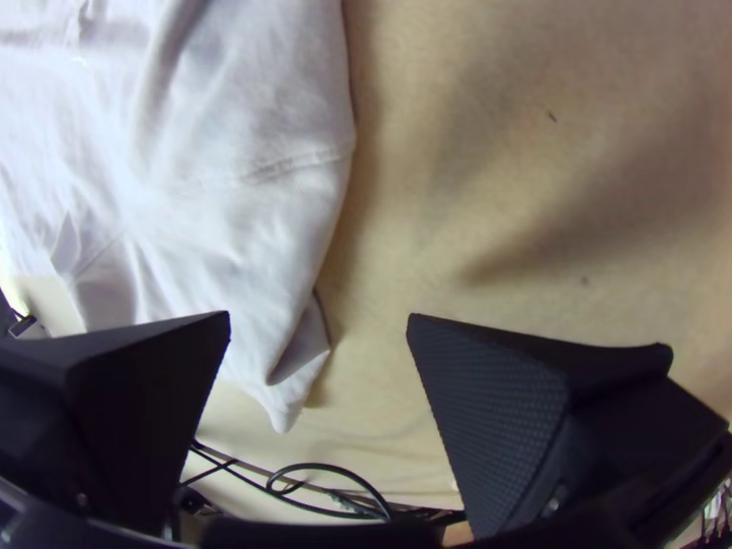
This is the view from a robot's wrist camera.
| camera range to the surface at <201, 328> (centimetres) | 8.6 |
| the surface at <246, 193> camera range (centimetres) | 11.8 |
| the surface at <179, 60> vs the surface at <484, 378> closest | surface at <484, 378> |
| camera-to-surface at <340, 456> distance (centimetres) | 22.6 |
| the surface at <354, 177> z distance from camera (centimetres) | 11.3 |
| depth of the surface at <535, 322> (centimetres) | 12.4 |
| the surface at <201, 328> to the surface at <246, 193> dist (centimetres) | 5.5 |
